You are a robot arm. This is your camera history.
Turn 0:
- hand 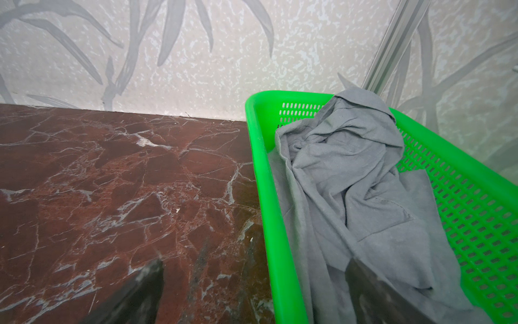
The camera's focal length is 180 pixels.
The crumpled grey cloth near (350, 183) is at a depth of 25 centimeters.
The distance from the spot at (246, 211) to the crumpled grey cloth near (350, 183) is 15 centimeters.
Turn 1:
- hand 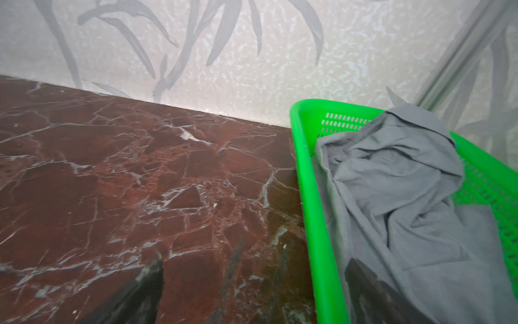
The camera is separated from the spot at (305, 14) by 34 centimeters.
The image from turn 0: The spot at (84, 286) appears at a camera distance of 17 centimeters.
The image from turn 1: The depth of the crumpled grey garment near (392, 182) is 26 centimeters.
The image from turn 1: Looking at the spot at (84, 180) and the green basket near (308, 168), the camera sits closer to the green basket near (308, 168).
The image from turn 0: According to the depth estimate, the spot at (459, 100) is 27 centimeters from the camera.
